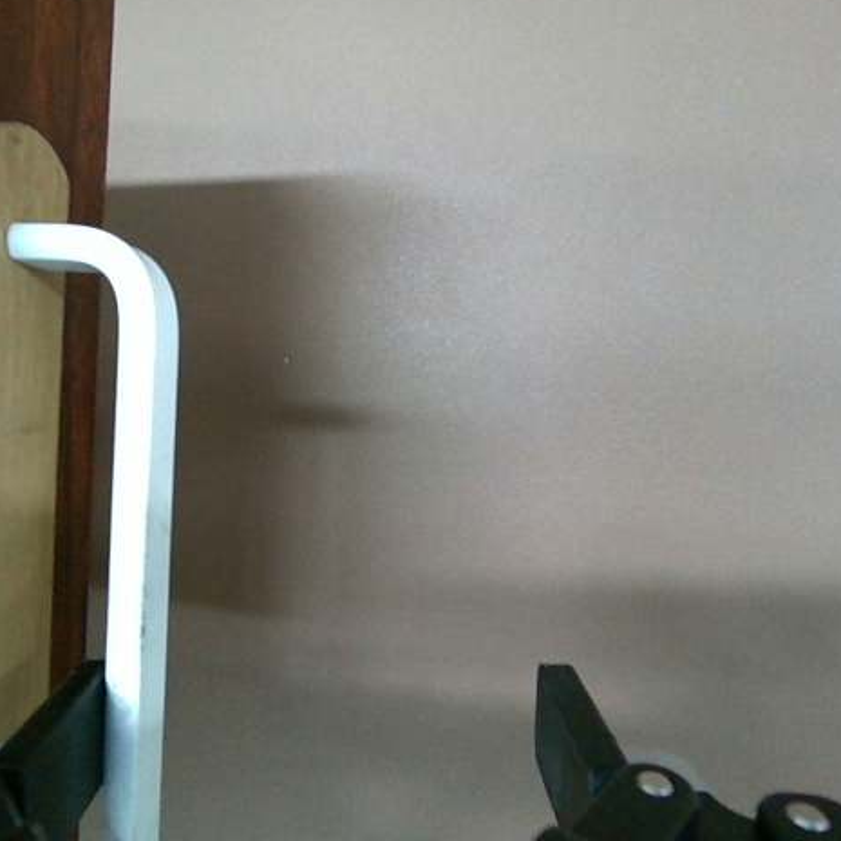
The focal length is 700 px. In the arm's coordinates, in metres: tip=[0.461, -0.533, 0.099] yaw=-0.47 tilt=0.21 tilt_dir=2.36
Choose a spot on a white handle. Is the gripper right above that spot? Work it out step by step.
White handle: at (143, 516)
Going straight down, the gripper lands at: (405, 567)
Offset right in the picture ≈ -0.026 m
Offset up in the picture ≈ 0.044 m
Picture right, in the arm's axes = (cos(yaw), sin(yaw)) = (cos(-0.47), sin(-0.47)) = (0.892, -0.453)
Picture up, in the arm's axes = (-sin(yaw), cos(yaw)) = (0.453, 0.892)
Move = offset right × picture right + offset up × picture up = -0.026 × (0.892, -0.453) + 0.044 × (0.453, 0.892) = (-0.003, 0.051) m
Target = tip + move = (0.461, -0.533) + (-0.003, 0.051) = (0.458, -0.482) m
Length of the move = √((-0.003)² + 0.051²) = 0.051 m
Lined up (within 0.02 m)? 0.051 ≥ 0.02, so no
